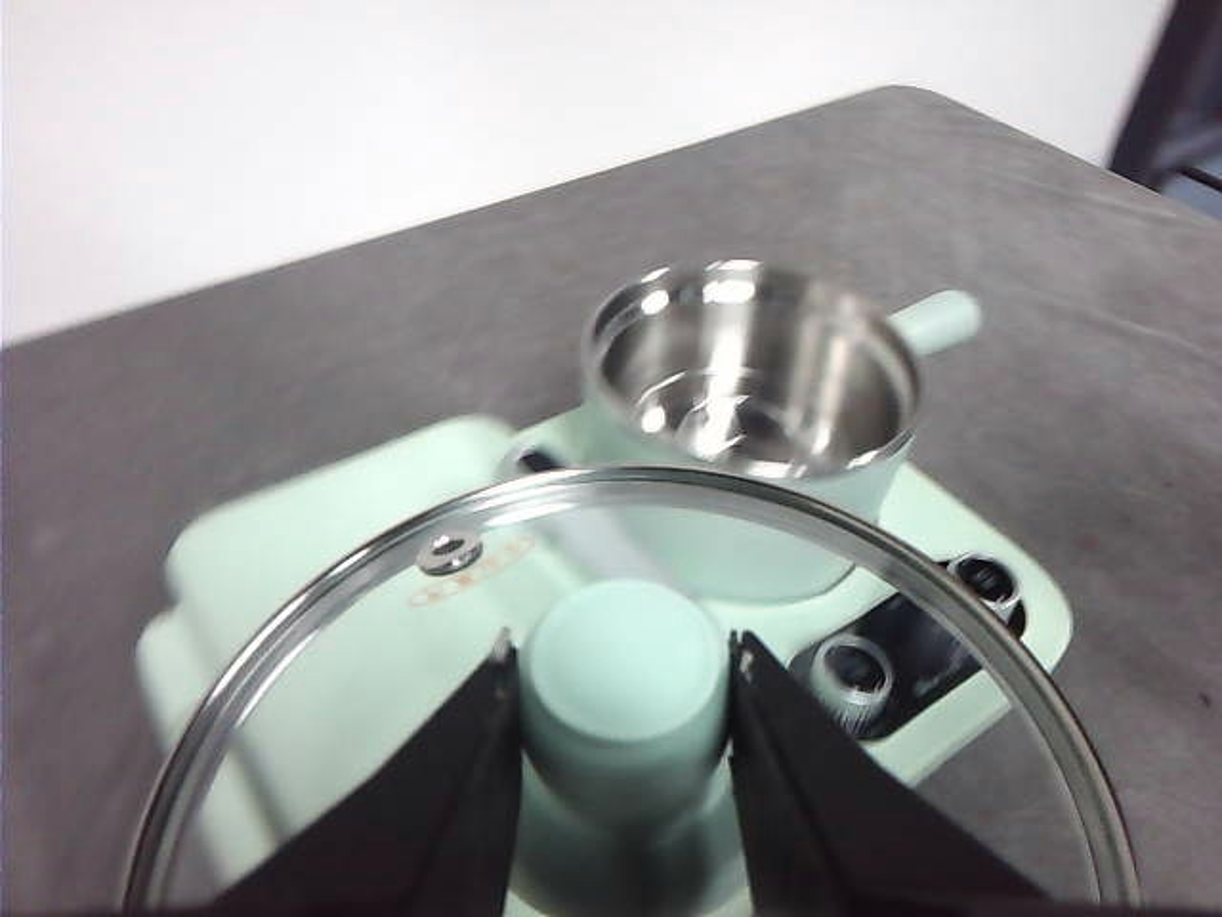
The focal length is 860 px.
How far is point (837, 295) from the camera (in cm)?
43.9
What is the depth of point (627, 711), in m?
0.106
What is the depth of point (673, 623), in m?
0.117
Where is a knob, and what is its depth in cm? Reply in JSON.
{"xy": [850, 669], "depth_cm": 35.9}
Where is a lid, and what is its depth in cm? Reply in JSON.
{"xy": [558, 650], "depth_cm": 11.4}
